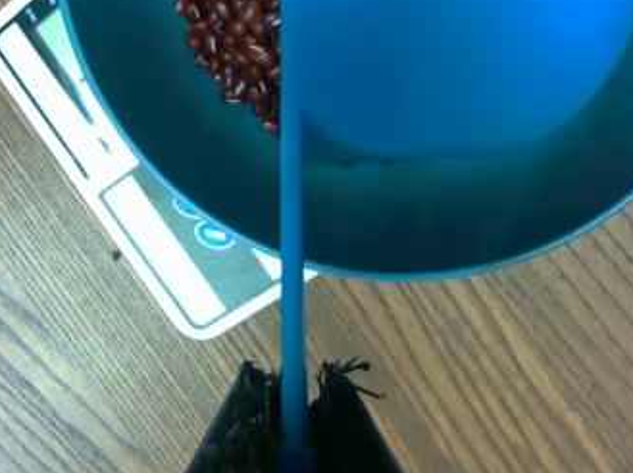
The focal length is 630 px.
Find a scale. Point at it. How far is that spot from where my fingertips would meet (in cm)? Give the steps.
Where the fingertips would meet: pixel (310, 405), depth ≈ 9.5 cm
Scale: pixel (208, 275), depth ≈ 24.4 cm
Forward = object depth − fingertip depth = 24.4 − 9.5 = 14.9 cm
Right of the fingertips ≈ -4.0 cm
Down from the fingertips ≈ 0.4 cm
Distance = √(forward² + right² + down²) = √(14.9² + (-4.0)² + 0.4²) = 15.4 cm
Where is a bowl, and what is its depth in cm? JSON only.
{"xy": [408, 218], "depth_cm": 18.0}
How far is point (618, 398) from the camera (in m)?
0.255
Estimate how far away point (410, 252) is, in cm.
16.1
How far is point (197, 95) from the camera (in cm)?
19.3
